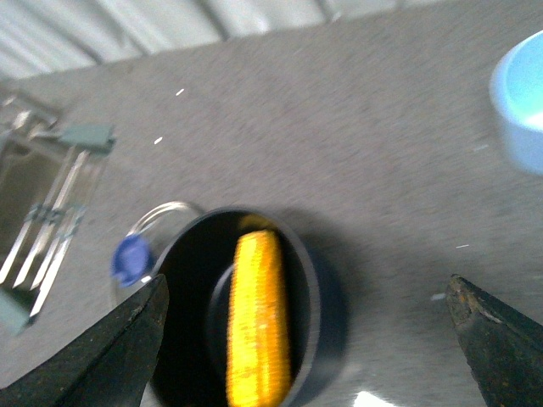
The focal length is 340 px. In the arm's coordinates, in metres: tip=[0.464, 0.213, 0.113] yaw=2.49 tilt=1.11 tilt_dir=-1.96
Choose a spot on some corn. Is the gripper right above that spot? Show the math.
Corn: at (259, 364)
Where the gripper would land: (403, 358)
Error right in the image ≈ -0.101 m
Error up in the image ≈ -0.006 m
Image right, in the arm's axes = (cos(yaw), sin(yaw)) = (cos(2.49), sin(2.49)) = (-0.795, 0.606)
Image up, in the arm's axes = (-sin(yaw), cos(yaw)) = (-0.606, -0.795)
Move = error right × image right + error up × image up = -0.101 × (-0.795, 0.606) + (-0.006) × (-0.606, -0.795) = (0.084, -0.056) m
Target = tip + move = (0.464, 0.213) + (0.084, -0.056) = (0.548, 0.157) m
Length of the move = √(0.084² + (-0.056)²) = 0.101 m
Lined up (within 0.02 m)? 0.101 ≥ 0.02, so no
